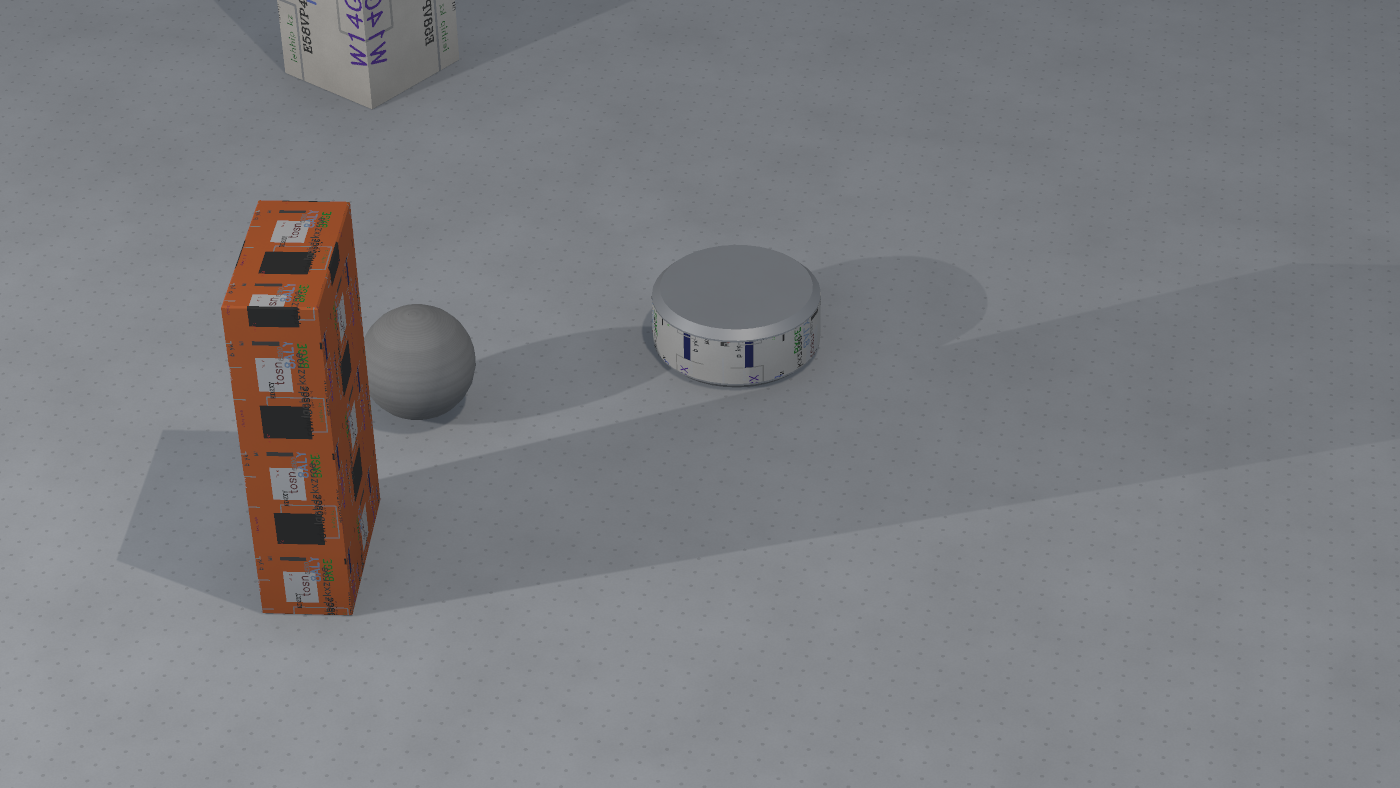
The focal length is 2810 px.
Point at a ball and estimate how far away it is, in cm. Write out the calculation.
Pixel: (418, 361)
Opposite edges: (415, 304), (426, 418)
Apparent size = √((426 - 415)² + (418 - 304)²) = 115 px
Real size ≈ 5.5 cm
Distance from the camera = focal length × real size / apparent size = 2810 × 5.5 / 115 = 134.4 cm
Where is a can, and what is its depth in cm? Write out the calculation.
Pixel: (736, 315)
Opposite edges: (652, 316), (820, 316)
Apparent size = 820 - 652 = 168 px
Real size ≈ 8.4 cm
Distance from the camera = focal length × real size / apparent size = 2810 × 8.4 / 168 = 140.5 cm
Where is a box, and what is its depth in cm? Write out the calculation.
Pixel: (303, 405)
Opposite edges: (280, 201), (322, 614)
Apparent size = √((322 - 280)² + (614 - 201)²) = 415 px
Real size ≈ 18.6 cm
Distance from the camera = focal length × real size / apparent size = 2810 × 18.6 / 415 = 125.9 cm
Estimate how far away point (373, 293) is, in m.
1.475
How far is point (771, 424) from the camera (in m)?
1.375
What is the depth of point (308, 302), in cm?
116.8
